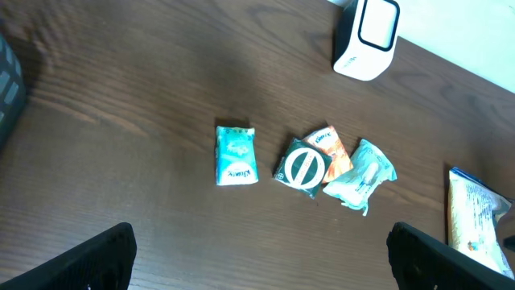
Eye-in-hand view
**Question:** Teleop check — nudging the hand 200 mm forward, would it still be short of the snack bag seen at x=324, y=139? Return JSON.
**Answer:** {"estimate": true}

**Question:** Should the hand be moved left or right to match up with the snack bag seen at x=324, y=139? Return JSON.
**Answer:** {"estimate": "right"}

